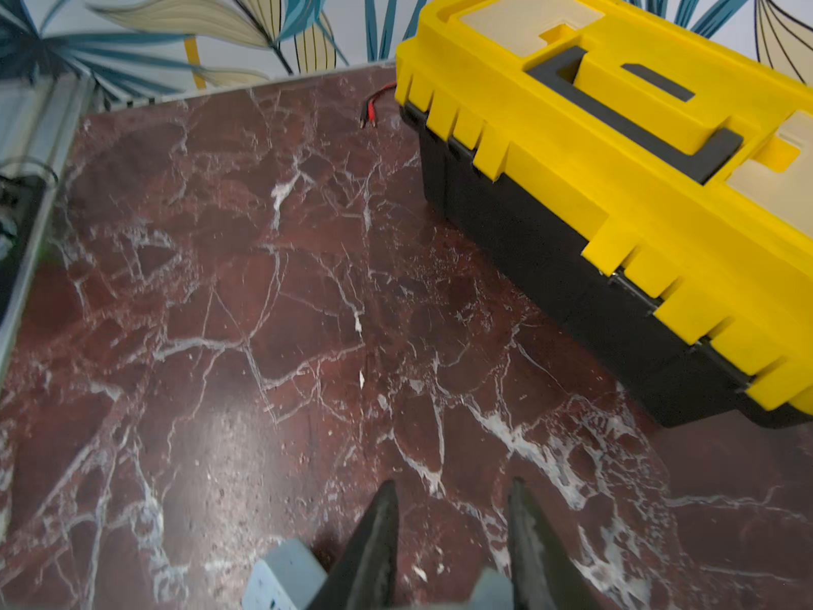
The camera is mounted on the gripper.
(1) How much do the fingers need to go left or right to get in line with the yellow toolbox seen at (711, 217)? Measure in meters. Round it.
Solution: right: 0.13 m
(2) Determine the axial distance between the fingertips and the yellow toolbox. Measure in meters. Round it.
Solution: 0.10 m
(3) wrist camera: gripper needs up or down to point at the yellow toolbox?
Solution: up
